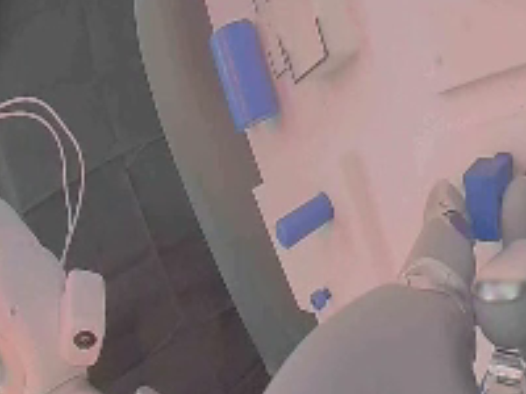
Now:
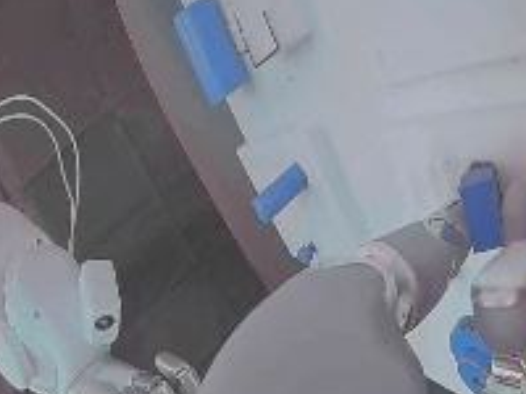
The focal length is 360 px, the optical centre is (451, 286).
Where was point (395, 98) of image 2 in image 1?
[447, 109]
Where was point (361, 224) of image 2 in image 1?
[388, 259]
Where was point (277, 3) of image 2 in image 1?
[330, 12]
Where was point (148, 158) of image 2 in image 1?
[151, 213]
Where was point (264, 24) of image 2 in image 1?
[315, 32]
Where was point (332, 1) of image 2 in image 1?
[389, 11]
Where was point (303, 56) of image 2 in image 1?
[345, 76]
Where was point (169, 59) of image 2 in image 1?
[190, 99]
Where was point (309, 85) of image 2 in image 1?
[348, 107]
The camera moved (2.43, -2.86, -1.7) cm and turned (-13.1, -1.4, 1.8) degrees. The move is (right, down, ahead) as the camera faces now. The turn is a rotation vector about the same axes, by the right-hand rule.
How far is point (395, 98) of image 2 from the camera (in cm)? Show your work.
Same point in image 1: (447, 109)
Lens distortion: too large to triangulate
Depth by eye ≈ 15.2 cm
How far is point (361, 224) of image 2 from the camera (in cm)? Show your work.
Same point in image 1: (388, 259)
Lens distortion: too large to triangulate
Depth by eye ≈ 23.8 cm
